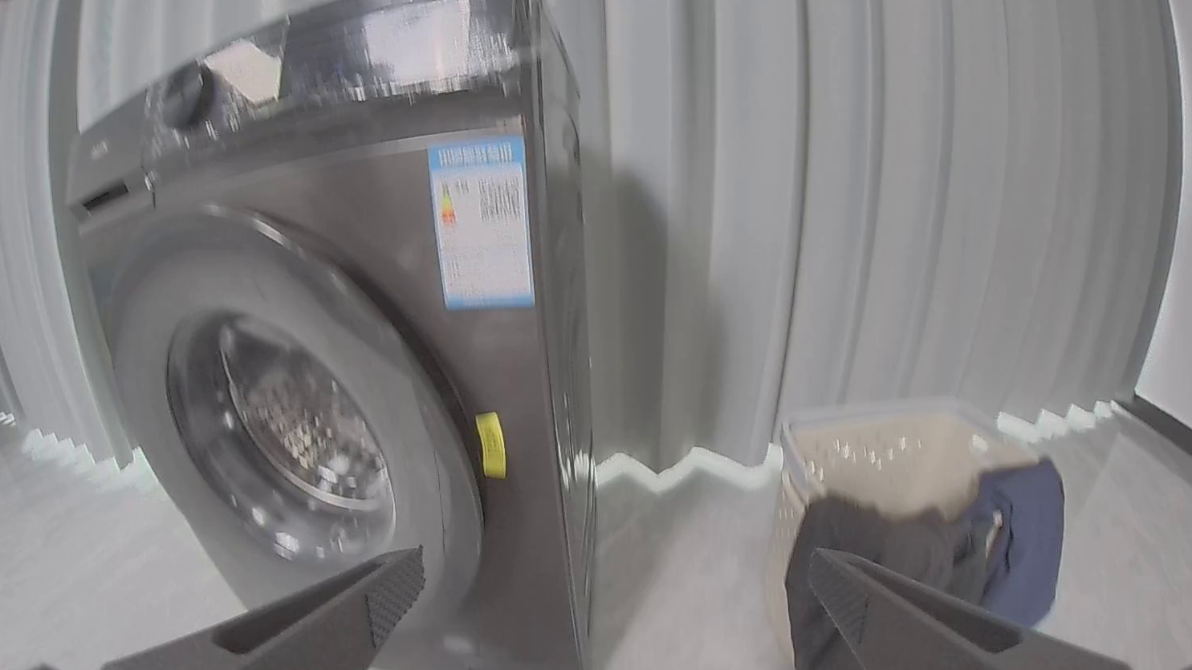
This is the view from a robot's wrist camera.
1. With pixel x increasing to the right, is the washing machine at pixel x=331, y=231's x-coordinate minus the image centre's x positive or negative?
negative
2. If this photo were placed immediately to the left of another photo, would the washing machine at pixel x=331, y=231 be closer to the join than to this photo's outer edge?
no
